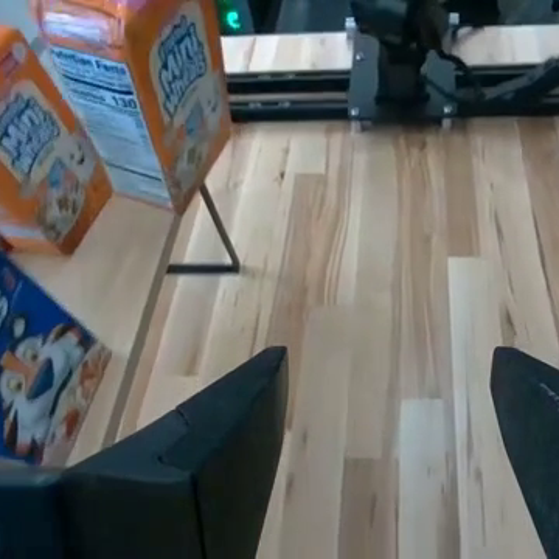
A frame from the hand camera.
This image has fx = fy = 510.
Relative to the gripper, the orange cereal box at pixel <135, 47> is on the left.
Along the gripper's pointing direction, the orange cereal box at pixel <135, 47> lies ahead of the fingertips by 13.0 cm.
